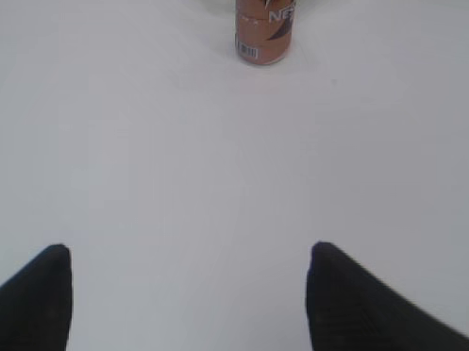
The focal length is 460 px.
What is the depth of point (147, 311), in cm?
34.1
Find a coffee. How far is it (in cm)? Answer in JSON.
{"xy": [264, 18], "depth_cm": 43.2}
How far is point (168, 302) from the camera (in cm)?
34.4
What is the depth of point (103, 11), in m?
0.56
